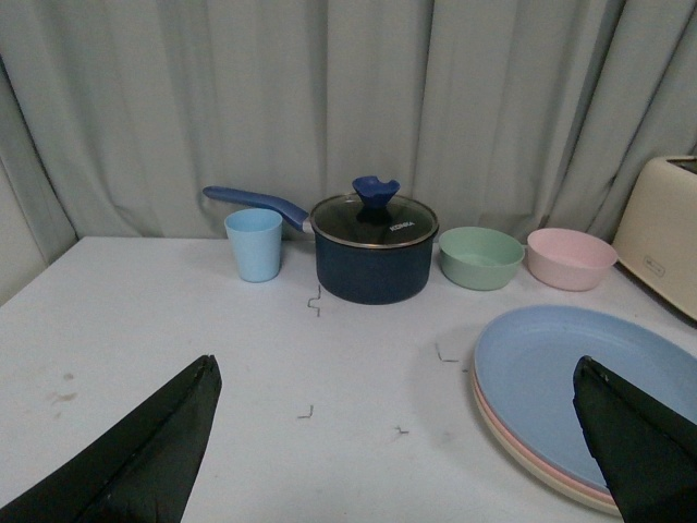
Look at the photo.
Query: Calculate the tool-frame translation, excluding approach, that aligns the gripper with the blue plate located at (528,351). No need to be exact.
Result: 187 mm right, then 243 mm down
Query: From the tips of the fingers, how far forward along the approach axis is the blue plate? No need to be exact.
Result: 283 mm
